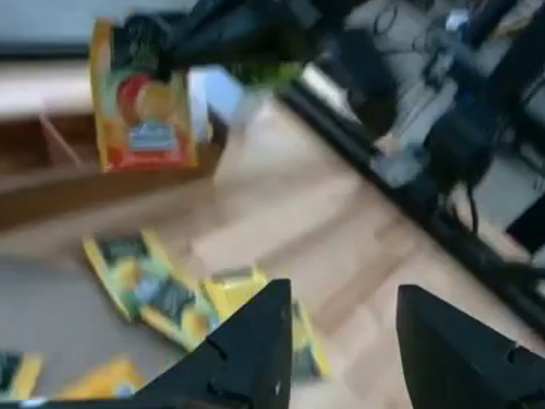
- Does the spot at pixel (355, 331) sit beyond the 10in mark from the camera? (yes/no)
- yes
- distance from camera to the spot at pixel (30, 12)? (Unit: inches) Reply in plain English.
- The spot at pixel (30, 12) has a depth from the camera of 87.9in.
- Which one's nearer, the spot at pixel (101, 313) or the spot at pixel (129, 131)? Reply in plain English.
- Comparing how far the spot at pixel (101, 313) and the spot at pixel (129, 131) are from the camera, the nearer is the spot at pixel (129, 131).
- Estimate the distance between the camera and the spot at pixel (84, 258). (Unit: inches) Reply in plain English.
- Looking through the camera, the spot at pixel (84, 258) is about 15.2in away.
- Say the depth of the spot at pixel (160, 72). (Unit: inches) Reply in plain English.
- The picture puts the spot at pixel (160, 72) at a depth of 10.4in.
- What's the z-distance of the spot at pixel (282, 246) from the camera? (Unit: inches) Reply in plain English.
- The range from the camera to the spot at pixel (282, 246) is 19.6in.
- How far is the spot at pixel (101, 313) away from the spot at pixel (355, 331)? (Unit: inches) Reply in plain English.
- The estimated distance from the spot at pixel (355, 331) to the spot at pixel (101, 313) is 9.1in.
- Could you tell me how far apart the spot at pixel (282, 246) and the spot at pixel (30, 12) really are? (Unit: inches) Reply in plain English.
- Measured in 3D, the distance from the spot at pixel (282, 246) to the spot at pixel (30, 12) is 87.6in.
